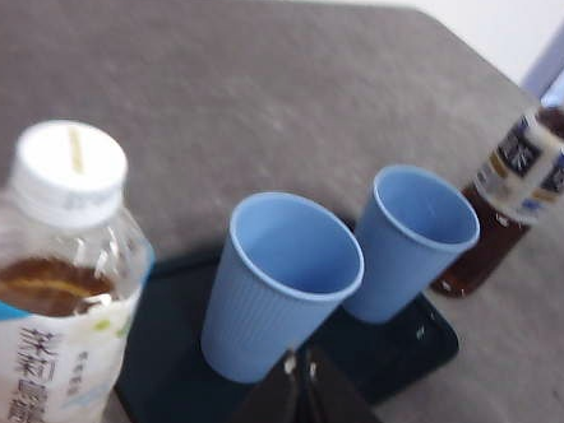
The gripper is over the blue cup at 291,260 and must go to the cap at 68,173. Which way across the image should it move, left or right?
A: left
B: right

A

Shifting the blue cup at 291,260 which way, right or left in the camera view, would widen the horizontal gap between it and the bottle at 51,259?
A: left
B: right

B

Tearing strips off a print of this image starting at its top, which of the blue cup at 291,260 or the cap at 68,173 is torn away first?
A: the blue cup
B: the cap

B

